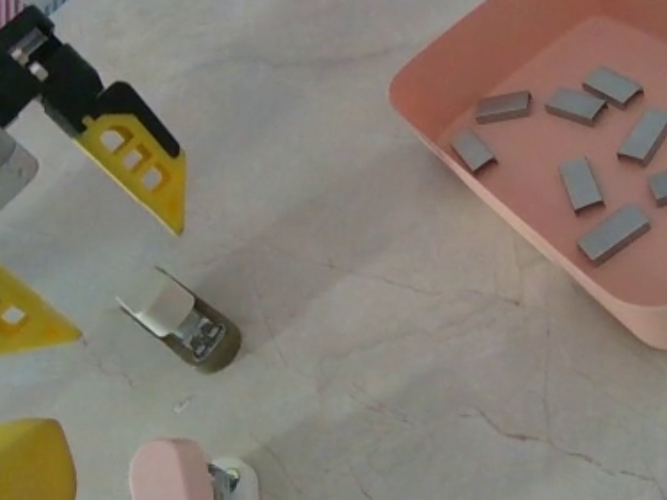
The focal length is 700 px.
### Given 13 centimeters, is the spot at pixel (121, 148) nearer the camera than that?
no

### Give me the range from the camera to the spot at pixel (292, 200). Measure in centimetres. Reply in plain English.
Along the camera's viewing axis, the spot at pixel (292, 200) is 37.7 centimeters out.

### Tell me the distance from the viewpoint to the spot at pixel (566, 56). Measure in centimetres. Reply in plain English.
The camera sees the spot at pixel (566, 56) at a depth of 33.5 centimeters.

